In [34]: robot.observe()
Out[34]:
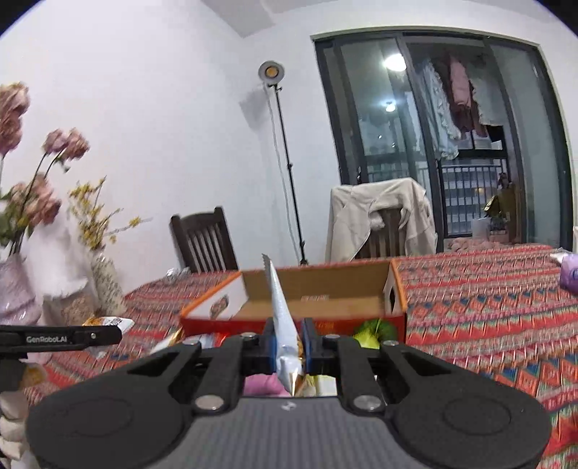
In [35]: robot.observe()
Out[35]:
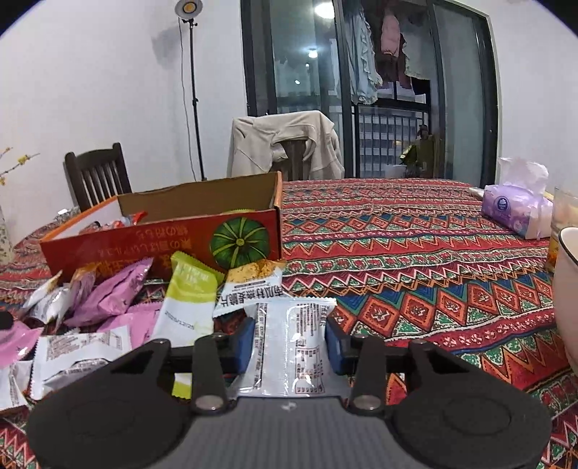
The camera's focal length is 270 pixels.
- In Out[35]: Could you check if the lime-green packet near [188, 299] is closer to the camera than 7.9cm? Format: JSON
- {"answer": false}
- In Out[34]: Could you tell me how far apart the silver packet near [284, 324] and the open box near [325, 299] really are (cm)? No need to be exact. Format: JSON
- {"answer_cm": 43}
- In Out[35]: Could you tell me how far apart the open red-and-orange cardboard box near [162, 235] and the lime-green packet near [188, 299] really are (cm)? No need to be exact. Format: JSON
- {"answer_cm": 9}
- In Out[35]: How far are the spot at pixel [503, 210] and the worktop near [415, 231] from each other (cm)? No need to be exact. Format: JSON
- {"answer_cm": 20}
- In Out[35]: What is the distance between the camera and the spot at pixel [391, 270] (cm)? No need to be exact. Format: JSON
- {"answer_cm": 27}
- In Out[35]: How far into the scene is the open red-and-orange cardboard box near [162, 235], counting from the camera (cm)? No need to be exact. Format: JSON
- {"answer_cm": 24}
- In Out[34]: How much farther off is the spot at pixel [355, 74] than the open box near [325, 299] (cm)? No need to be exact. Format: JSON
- {"answer_cm": 124}
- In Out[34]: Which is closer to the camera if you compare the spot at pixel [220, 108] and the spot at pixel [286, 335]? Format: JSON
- {"answer": "spot at pixel [286, 335]"}
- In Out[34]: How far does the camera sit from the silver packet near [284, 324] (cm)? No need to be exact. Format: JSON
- {"answer_cm": 12}
